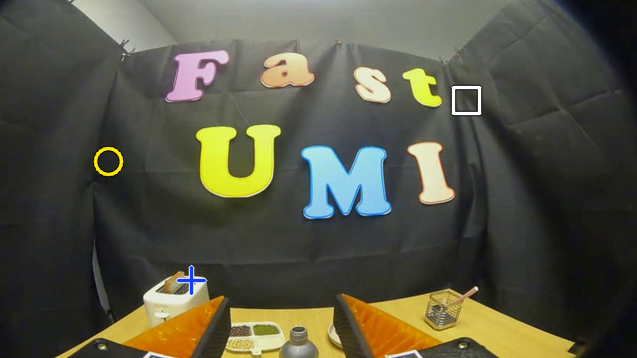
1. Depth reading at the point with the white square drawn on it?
It's 1121mm away.
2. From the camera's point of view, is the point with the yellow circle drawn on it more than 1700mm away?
No.
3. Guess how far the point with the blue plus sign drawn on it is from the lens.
573mm from the camera.
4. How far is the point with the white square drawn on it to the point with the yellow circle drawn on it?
Just about 1731mm.
